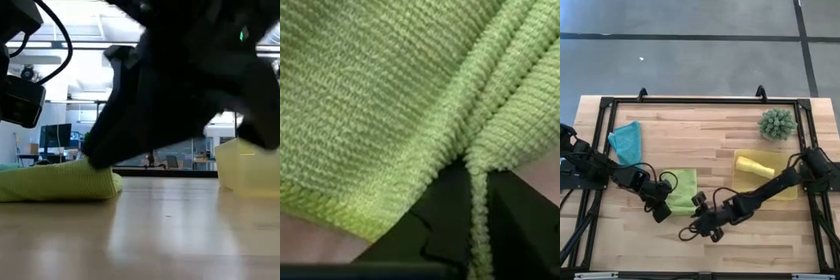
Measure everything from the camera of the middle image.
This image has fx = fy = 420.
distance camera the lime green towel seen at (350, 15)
3.6 in
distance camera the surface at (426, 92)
4.1 in
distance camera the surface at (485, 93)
4.1 in
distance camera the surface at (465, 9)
4.0 in
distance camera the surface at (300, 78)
3.7 in
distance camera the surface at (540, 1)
4.1 in
